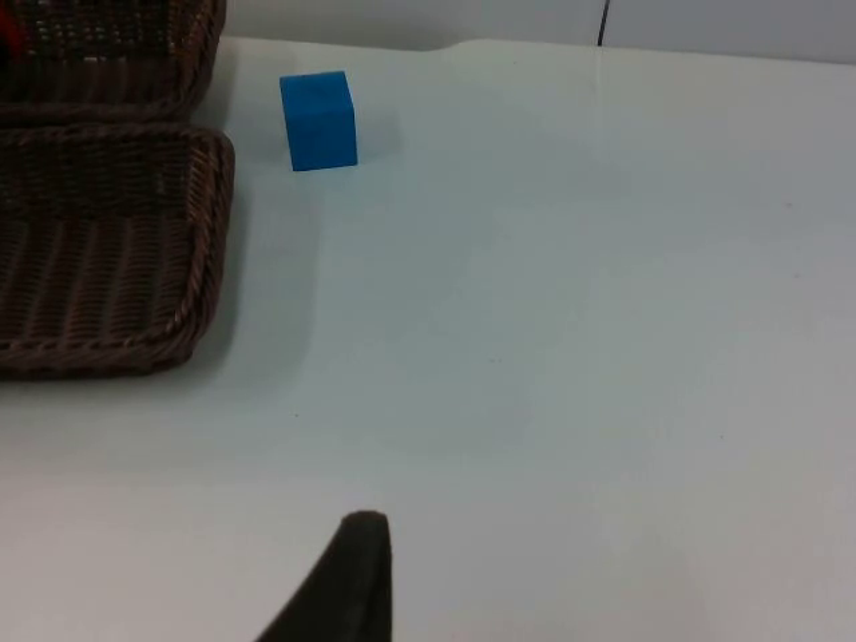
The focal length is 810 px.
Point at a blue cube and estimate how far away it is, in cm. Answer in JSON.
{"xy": [318, 121], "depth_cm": 57.9}
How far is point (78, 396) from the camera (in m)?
0.47
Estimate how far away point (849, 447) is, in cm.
45.9
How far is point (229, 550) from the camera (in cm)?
41.3
